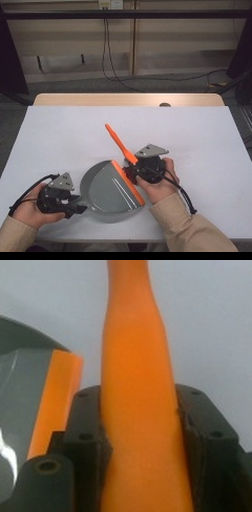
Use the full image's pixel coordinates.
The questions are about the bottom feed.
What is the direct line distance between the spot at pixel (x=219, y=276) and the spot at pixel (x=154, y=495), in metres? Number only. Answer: 0.205
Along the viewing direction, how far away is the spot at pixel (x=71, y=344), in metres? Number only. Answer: 0.190
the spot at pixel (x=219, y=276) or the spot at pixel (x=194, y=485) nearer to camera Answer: spot at pixel (x=194, y=485)
